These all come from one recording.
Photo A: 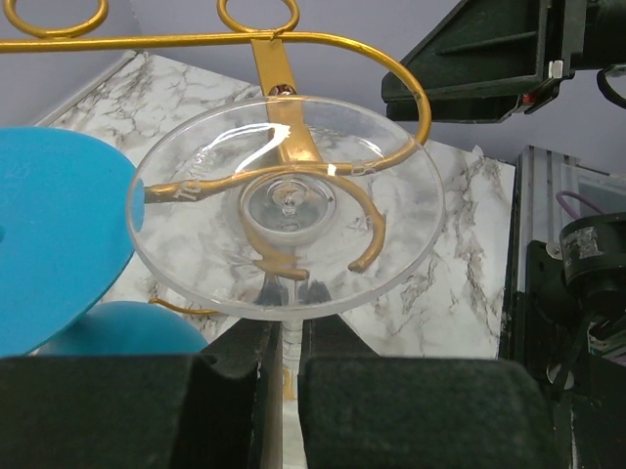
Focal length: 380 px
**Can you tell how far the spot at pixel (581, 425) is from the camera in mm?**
395 millimeters.

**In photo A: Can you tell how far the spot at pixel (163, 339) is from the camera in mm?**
147 millimeters.

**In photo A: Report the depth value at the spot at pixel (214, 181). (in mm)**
113 millimeters.

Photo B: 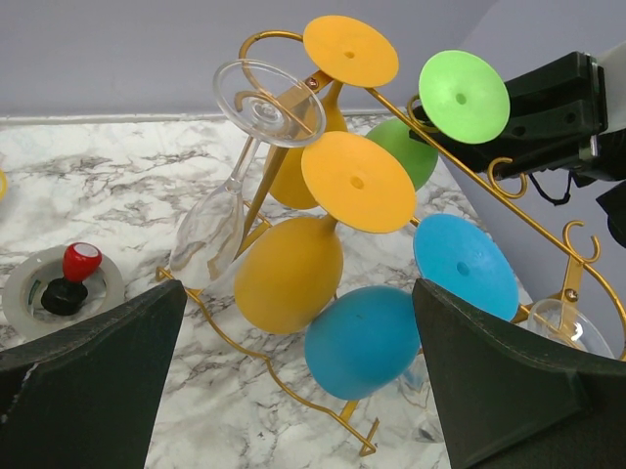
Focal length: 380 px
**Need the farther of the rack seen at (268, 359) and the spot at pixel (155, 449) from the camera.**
The rack seen at (268, 359).

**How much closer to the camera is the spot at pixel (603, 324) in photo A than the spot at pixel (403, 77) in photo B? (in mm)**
419 millimeters.

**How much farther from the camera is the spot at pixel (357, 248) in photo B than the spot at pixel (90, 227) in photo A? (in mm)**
558 millimeters.

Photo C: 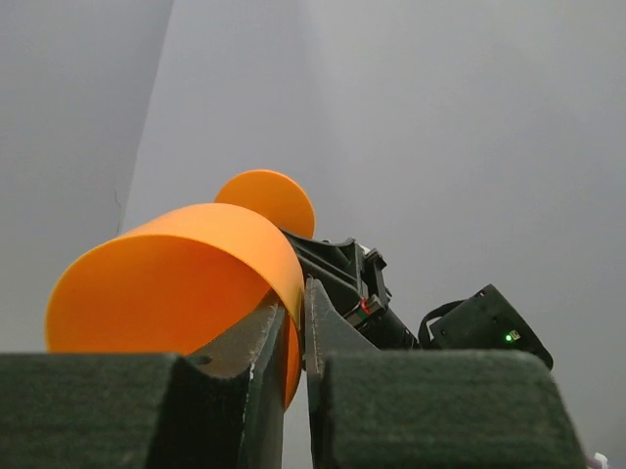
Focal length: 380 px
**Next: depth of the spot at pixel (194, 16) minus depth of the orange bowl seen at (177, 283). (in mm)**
509 millimeters.

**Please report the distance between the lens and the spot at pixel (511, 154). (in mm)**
533 millimeters.

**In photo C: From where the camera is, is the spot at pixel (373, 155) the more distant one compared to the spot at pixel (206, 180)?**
No.

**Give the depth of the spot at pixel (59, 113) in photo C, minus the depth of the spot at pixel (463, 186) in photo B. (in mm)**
-281 millimeters.

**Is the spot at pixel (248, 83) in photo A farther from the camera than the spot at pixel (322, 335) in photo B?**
Yes.

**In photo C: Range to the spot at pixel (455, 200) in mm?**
563 millimeters.

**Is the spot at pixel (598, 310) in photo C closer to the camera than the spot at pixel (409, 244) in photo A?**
No.

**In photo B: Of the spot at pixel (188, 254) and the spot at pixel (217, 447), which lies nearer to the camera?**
The spot at pixel (188, 254).

